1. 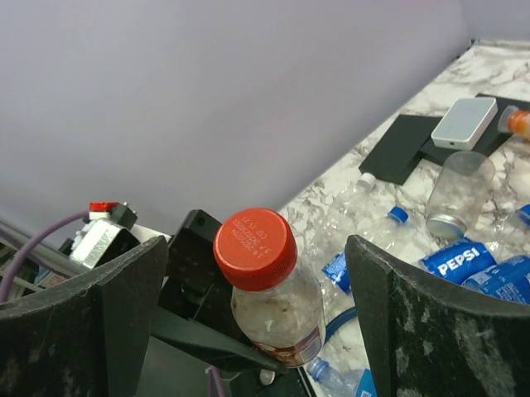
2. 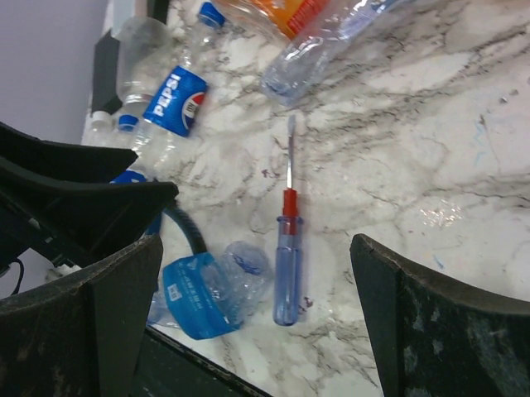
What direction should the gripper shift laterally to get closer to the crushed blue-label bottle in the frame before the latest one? Right.
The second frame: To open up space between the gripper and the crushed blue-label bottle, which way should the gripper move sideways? Right.
